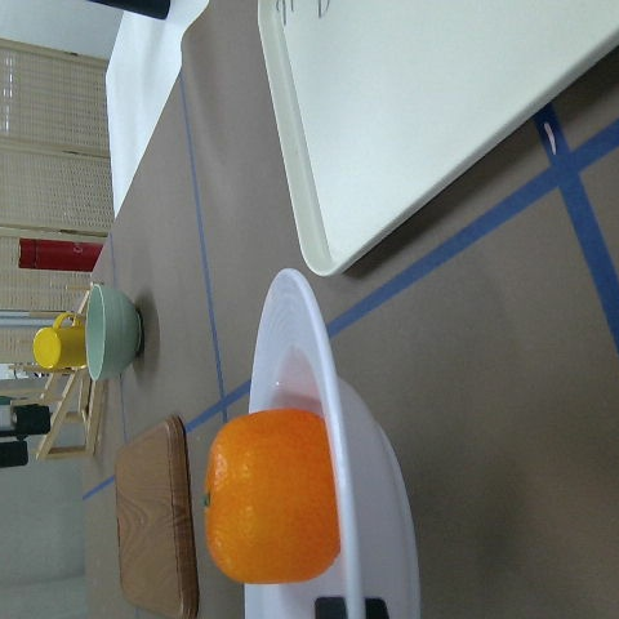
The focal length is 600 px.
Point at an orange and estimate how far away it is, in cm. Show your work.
Location: (271, 528)
Edge pixels: (261, 412), (277, 581)
Size in the image = sqrt((277 - 261)^2 + (581 - 412)^2) = 170 px
Physical size: about 5.6 cm
Distance from the camera = focal length * physical size / size in the image = 600 * 5.6 / 170 = 19.8 cm
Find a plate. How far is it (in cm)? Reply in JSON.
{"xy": [294, 370], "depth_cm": 26.0}
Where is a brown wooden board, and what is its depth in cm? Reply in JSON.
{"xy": [157, 547], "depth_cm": 69.6}
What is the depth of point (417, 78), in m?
0.33
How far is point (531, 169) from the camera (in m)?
0.26
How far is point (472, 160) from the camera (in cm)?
28.0
